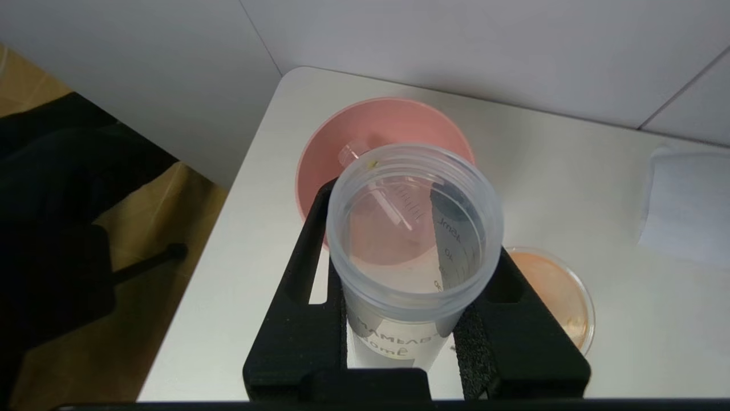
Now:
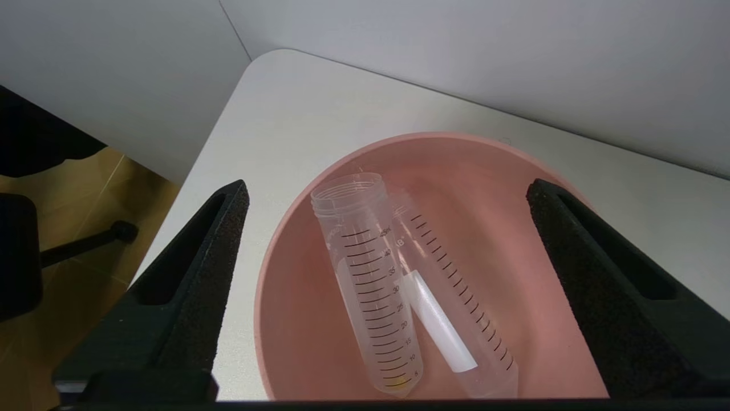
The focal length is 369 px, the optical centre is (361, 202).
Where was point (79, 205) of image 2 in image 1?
[141, 218]
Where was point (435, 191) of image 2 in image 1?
[389, 134]
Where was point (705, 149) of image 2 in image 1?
[551, 99]
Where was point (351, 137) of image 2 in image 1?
hidden
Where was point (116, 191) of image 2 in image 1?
[169, 204]
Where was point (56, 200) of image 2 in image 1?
[122, 215]
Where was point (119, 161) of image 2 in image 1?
[171, 178]
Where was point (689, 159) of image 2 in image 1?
[548, 106]
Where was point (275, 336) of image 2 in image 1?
[306, 202]
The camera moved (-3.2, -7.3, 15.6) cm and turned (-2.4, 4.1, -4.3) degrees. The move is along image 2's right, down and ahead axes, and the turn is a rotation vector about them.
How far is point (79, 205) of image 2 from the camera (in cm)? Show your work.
Match in image 1: (141, 218)
Lens distortion: small
With the camera's turn undone = (141, 218) rotated by (2.4, -4.1, 4.3) degrees = (104, 185)
Shift in x = 104 − 79 = 25 px
Pixels from centre = 104 − 361 = -257 px
Depth = (focal length × move right − pixels from centre × move ahead) ÷ shift = (369 × (-3.2) − (-257) × 15.6) ÷ 25 = (-1180.8 − (-4009.2)) ÷ 25 = 2828.4 ÷ 25 = 113.1 cm
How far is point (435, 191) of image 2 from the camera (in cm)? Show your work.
Match in image 1: (389, 134)
Lens distortion: small
With the camera's turn undone = (389, 134) rotated by (2.4, -4.1, 4.3) degrees = (368, 119)
Shift in y = 119 − 191 = -72 px
Pixels from centre = 119 − 202 = -83 px
Depth = (focal length × move down − pixels from centre × move ahead) ÷ shift = (369 × (-7.3) − (-83) × 15.6) ÷ (-72) = (-2693.7 − (-1294.8)) ÷ (-72) = -1398.9 ÷ (-72) = 19.4 cm
